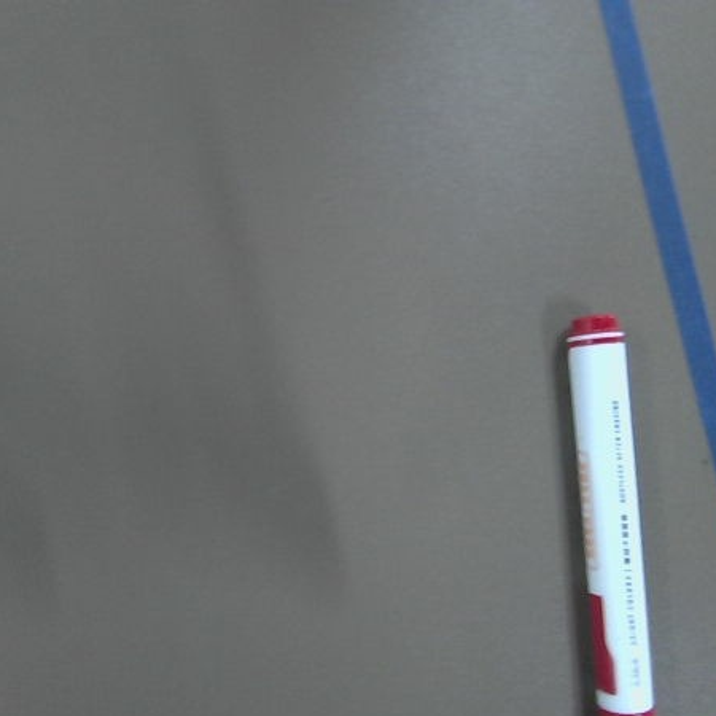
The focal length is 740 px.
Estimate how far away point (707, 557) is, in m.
0.23
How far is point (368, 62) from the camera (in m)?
0.22
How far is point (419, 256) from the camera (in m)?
0.22
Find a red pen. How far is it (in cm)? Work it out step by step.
Position in the image: (597, 350)
Edges: (585, 542), (640, 537)
Size in the image = √((640 − 585)² + (542 − 537)²) = 55 px
True size ≈ 1.5 cm
Depth = focal length × true size ÷ size in the image = 740 × 1.5 ÷ 55 = 20.2 cm
